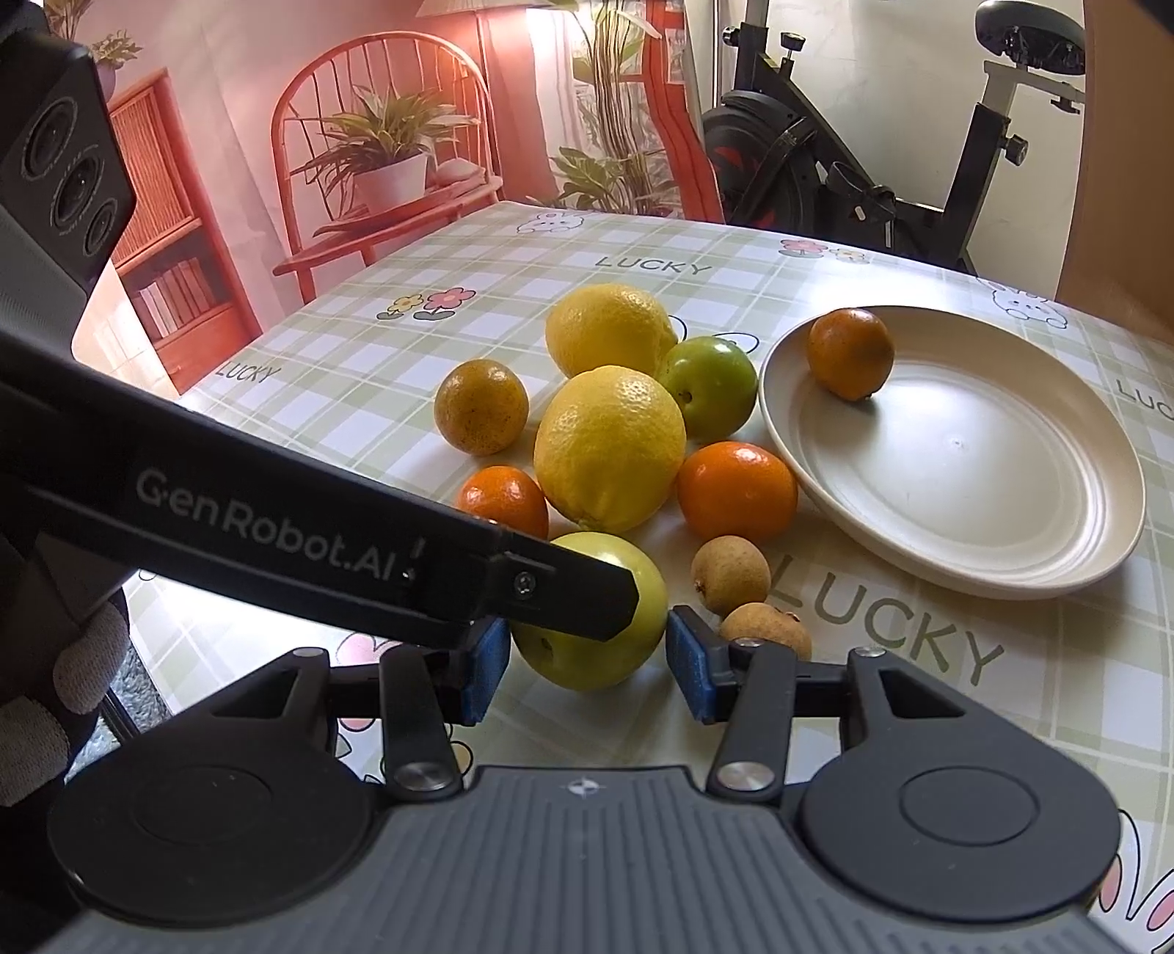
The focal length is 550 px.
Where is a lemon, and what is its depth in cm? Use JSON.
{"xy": [609, 448], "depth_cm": 17.7}
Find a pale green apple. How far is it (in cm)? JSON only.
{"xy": [706, 376], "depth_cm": 21.3}
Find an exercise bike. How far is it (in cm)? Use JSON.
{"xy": [784, 170], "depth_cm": 97.0}
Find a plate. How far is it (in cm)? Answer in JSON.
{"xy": [984, 472], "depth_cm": 19.1}
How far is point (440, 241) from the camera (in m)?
0.53
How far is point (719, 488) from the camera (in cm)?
17.9
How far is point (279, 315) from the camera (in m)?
0.80
